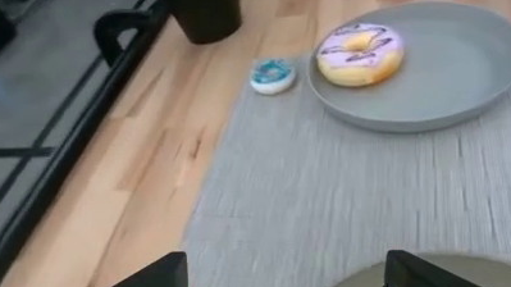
I can touch the white-lilac donut located at (360, 53) with my fingertips by moving 9.4 cm right, 5.3 cm up and 32.9 cm forward.
